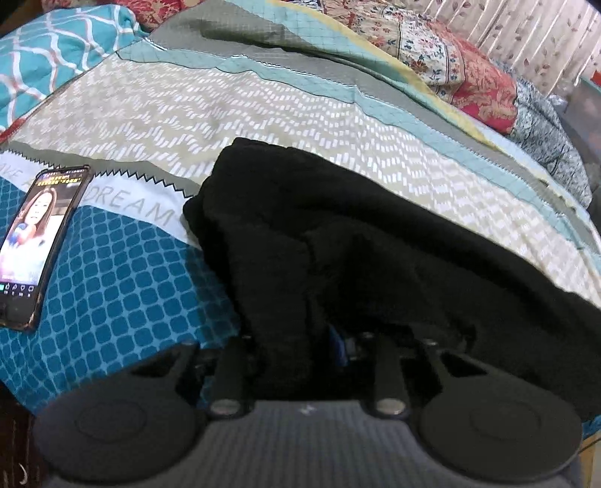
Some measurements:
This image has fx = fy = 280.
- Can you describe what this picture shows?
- A gripper is positioned at a piece of black fabric lying on a patterned bedspread, with a lit-up phone off to the left.
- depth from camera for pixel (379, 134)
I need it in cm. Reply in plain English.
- Pixel (379, 134) has a depth from the camera of 36.0 cm.
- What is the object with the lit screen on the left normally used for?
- Making calls and using apps
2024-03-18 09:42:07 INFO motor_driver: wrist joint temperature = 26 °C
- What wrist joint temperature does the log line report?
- The log line reports a wrist joint temperature of 26 °C.
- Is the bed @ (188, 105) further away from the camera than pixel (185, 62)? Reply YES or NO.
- NO
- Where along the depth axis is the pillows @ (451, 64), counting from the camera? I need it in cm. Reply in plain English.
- The pillows @ (451, 64) appears at a camera distance of 48.7 cm.
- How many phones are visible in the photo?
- One phone
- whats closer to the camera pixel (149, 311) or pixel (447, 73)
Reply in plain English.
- Between pixel (149, 311) and pixel (447, 73), the one closer to the camera is pixel (149, 311).
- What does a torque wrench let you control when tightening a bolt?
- It lets you control how much turning force is applied to the bolt.
